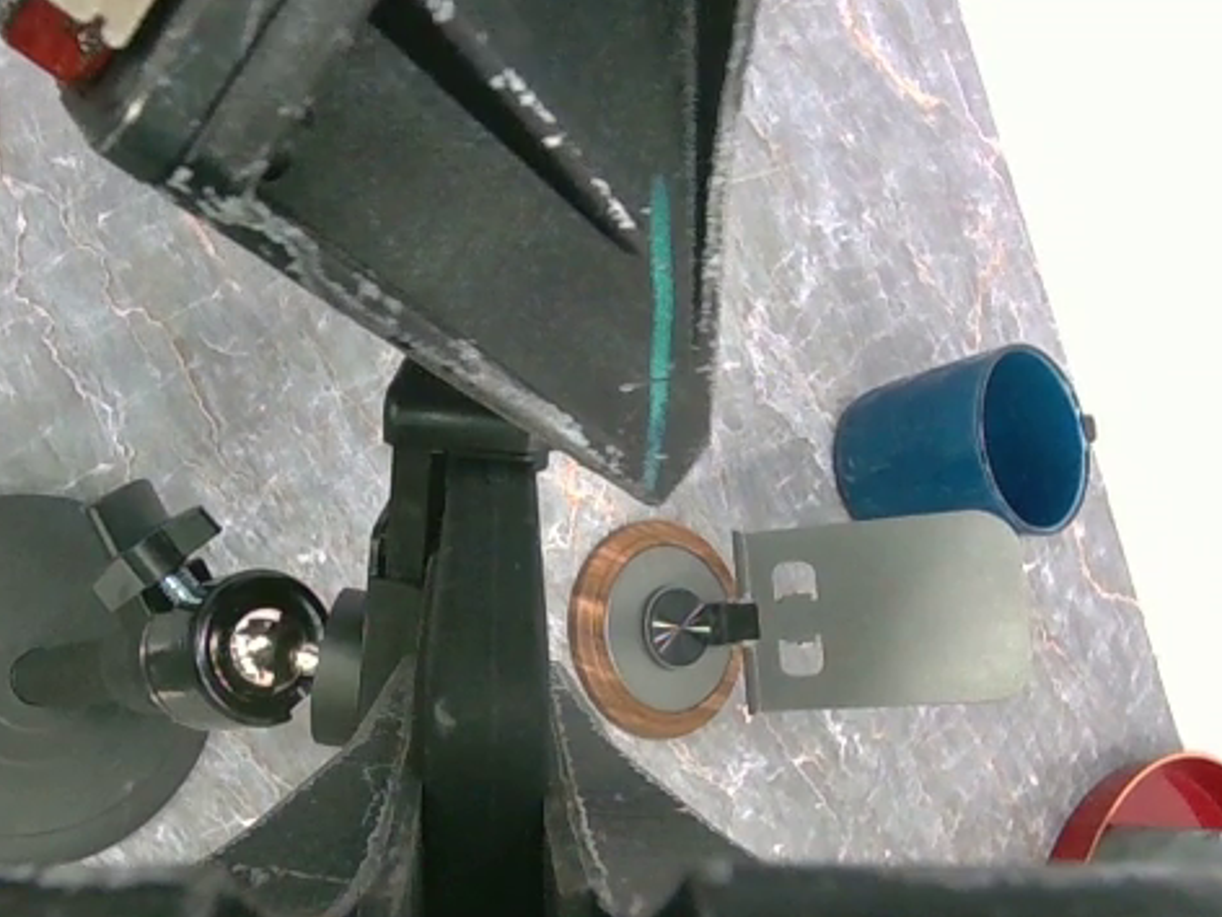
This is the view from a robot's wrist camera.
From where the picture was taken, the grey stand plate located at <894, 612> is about 36.3 centimetres away.
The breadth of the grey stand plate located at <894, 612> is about 9.1 centimetres.
